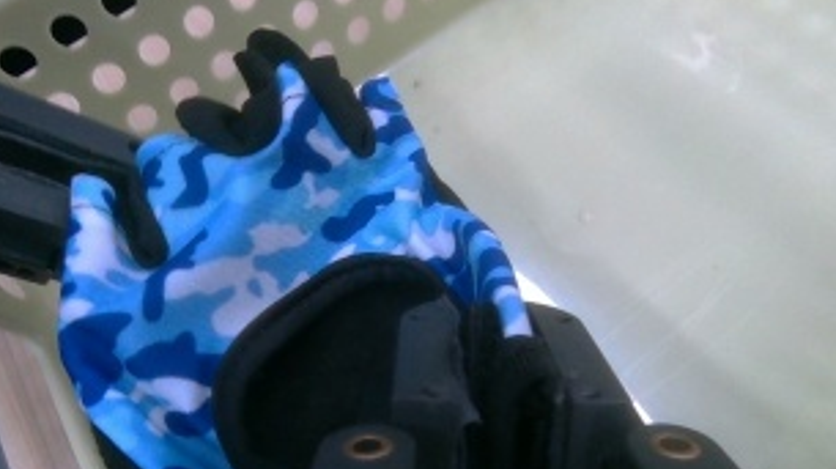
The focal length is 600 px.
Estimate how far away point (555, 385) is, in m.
0.08
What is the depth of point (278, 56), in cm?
9.6
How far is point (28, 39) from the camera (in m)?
0.15
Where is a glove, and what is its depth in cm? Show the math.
Location: (261, 215)
Opposite edges: (84, 405), (429, 175)
Size in the image = sqrt((429 - 84)**2 + (405 - 175)**2) = 415 px
Actual size ~ 6.6 cm
Depth = focal length * actual size / size in the image = 600 * 6.6 / 415 = 9.5 cm
